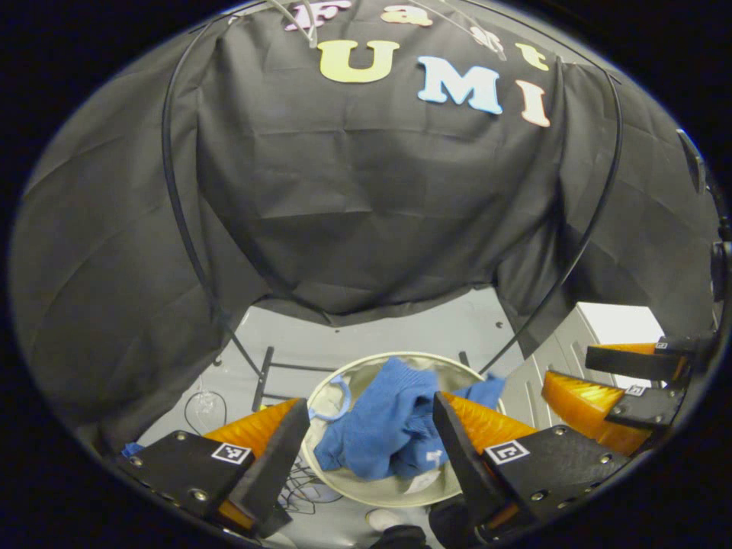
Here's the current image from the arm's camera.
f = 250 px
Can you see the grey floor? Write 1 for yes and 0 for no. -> 1
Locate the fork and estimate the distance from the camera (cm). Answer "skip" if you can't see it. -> skip
